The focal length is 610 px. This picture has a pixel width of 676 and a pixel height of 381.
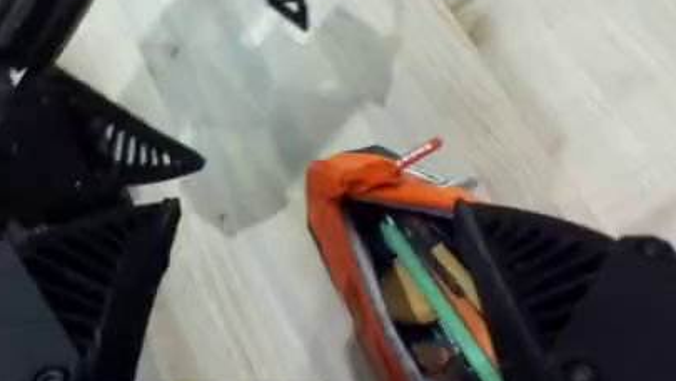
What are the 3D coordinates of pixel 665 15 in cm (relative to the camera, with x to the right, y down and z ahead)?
(20.5, -11.0, 38.7)

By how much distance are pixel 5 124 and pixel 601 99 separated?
13.61 inches

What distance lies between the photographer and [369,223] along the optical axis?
37.5 centimetres

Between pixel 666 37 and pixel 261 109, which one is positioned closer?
pixel 666 37

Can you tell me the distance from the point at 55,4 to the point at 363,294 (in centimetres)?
21.2

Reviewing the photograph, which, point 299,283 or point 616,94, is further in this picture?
point 299,283

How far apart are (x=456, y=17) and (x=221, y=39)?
19.0cm

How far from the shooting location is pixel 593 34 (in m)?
0.399

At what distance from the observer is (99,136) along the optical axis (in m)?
0.314

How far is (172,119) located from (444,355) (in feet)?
0.921

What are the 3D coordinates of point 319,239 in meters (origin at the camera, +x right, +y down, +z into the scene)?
(-0.012, 0.032, 0.396)

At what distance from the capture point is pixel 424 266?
1.190 ft

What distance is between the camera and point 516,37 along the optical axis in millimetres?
414

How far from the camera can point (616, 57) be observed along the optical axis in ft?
1.288

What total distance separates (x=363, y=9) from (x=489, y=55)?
0.103 m

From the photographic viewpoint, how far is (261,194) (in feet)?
1.502

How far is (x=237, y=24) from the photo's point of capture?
19.25 inches

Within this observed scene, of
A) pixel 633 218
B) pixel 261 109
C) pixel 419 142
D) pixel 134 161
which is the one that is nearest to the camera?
pixel 134 161

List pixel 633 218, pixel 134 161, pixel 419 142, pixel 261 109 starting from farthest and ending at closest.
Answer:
pixel 261 109 → pixel 419 142 → pixel 633 218 → pixel 134 161

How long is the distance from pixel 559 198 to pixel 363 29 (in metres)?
0.184

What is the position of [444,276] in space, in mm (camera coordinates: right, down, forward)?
(61, 49, 357)

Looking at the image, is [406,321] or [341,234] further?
[406,321]

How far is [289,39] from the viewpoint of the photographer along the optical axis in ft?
1.547
